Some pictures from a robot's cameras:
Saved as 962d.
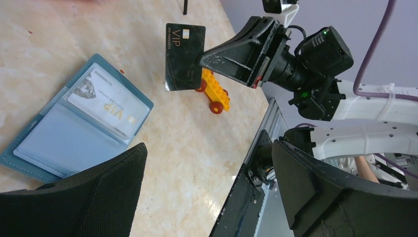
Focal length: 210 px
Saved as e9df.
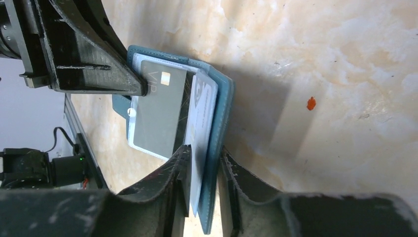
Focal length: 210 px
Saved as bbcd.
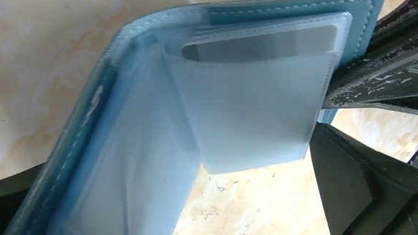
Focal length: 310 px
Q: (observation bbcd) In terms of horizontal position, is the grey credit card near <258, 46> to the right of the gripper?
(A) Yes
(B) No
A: A
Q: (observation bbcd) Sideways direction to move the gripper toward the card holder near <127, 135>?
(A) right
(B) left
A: B
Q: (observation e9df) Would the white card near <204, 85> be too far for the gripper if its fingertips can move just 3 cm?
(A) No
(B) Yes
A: B
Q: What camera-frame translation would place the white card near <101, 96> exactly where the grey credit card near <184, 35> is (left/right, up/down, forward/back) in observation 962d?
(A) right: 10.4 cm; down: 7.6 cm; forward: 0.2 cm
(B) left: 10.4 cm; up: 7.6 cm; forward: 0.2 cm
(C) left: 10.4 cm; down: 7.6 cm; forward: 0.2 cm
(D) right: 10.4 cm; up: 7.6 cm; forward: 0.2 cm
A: D
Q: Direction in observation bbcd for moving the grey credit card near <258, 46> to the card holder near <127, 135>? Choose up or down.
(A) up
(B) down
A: B
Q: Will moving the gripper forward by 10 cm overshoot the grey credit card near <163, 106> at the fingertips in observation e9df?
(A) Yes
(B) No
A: A
